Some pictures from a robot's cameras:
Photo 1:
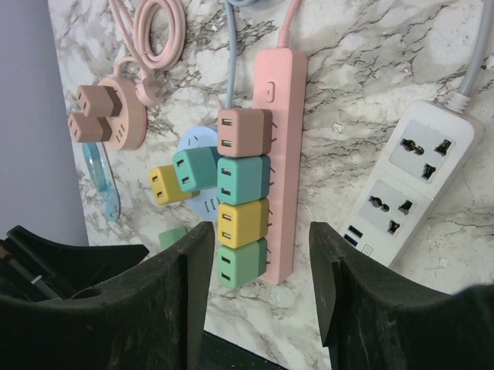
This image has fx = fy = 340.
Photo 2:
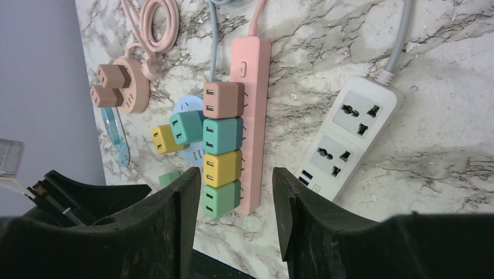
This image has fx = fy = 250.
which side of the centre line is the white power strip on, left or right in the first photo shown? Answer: Right.
